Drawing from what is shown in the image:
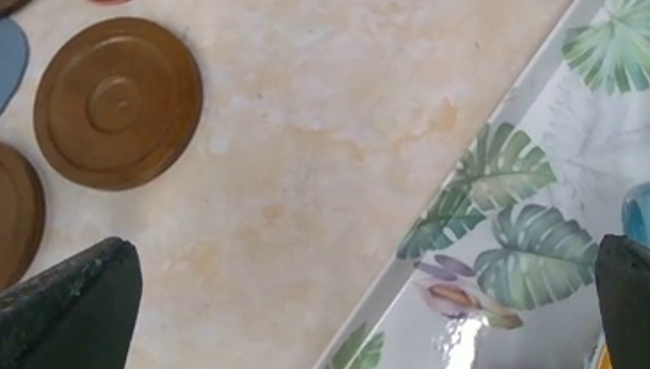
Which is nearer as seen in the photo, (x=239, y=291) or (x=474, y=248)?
(x=474, y=248)

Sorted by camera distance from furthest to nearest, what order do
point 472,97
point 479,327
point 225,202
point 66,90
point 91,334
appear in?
1. point 66,90
2. point 225,202
3. point 472,97
4. point 479,327
5. point 91,334

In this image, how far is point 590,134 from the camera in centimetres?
40.0

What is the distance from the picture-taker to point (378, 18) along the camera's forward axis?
1.488ft

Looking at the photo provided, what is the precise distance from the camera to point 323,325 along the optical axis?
42.7cm

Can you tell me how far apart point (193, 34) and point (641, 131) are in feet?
0.899

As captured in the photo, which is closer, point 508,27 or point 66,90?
point 508,27

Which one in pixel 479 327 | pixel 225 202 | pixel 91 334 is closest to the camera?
pixel 91 334

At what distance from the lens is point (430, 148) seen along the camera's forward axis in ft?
1.410

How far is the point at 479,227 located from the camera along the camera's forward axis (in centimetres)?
40.8

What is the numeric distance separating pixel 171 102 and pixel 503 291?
0.225 meters

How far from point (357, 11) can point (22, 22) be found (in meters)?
0.230

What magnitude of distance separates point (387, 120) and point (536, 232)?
10.6 cm

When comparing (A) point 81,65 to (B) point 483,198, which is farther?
(A) point 81,65

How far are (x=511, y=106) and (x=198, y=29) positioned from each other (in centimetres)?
20.3

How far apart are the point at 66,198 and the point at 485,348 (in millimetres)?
268

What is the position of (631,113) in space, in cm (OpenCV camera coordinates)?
(16.3, -3.8, 39.6)

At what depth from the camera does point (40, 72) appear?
1.679ft

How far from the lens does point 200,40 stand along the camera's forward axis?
1.588 feet

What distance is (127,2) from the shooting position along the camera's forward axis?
504 millimetres

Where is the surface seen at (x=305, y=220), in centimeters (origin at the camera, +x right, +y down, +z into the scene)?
(-1.0, 2.0, 44.2)

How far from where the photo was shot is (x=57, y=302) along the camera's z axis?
0.378 ft

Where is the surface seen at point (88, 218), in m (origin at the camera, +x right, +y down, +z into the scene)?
(-0.142, 0.020, 0.480)
